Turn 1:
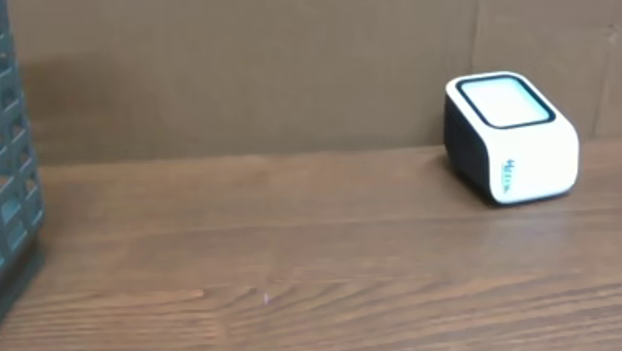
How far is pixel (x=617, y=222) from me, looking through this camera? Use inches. 17.7 in
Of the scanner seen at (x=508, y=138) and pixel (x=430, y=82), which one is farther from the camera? Pixel (x=430, y=82)
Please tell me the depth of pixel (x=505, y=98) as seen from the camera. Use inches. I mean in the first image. 20.2 in
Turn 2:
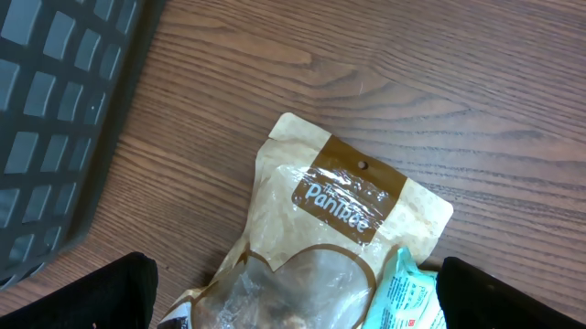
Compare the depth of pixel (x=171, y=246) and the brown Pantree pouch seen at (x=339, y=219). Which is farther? Pixel (x=171, y=246)
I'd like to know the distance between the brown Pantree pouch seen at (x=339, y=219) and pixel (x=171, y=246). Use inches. 5.9 in
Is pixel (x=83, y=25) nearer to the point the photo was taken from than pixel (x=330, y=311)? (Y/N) Y
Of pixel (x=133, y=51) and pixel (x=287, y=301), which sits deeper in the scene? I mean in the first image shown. Pixel (x=133, y=51)
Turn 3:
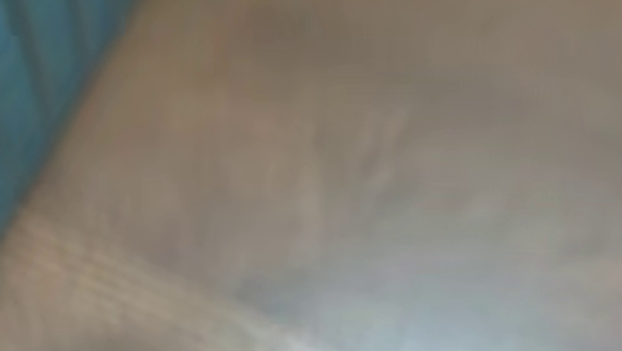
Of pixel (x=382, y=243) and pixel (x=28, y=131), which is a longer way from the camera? Pixel (x=382, y=243)
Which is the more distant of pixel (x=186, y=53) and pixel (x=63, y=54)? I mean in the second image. Pixel (x=186, y=53)
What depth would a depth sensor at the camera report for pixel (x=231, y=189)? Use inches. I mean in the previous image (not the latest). 10.1 in
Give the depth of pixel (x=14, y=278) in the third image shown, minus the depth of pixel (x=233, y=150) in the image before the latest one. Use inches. 5.4 in
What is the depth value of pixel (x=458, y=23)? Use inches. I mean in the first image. 22.6 in
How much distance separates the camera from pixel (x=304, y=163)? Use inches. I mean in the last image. 17.5 in
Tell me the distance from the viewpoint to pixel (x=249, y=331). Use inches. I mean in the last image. 15.9 in
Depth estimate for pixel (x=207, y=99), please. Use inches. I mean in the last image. 17.7 in
